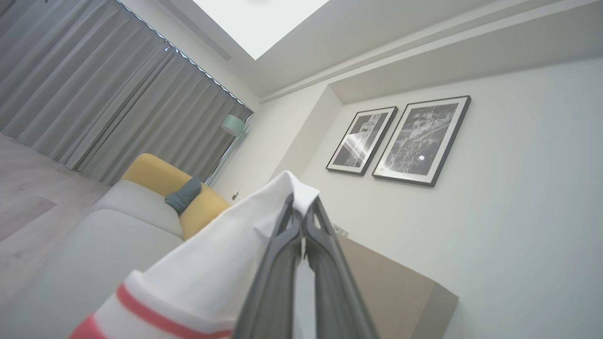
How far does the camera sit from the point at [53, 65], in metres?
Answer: 2.572 metres
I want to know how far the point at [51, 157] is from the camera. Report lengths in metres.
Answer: 2.629 metres
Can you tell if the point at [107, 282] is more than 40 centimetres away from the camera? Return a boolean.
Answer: True
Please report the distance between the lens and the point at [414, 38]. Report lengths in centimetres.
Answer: 160.0 centimetres
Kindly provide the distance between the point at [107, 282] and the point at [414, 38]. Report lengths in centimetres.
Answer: 213.7 centimetres
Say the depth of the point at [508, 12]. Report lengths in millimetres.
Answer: 1127 millimetres
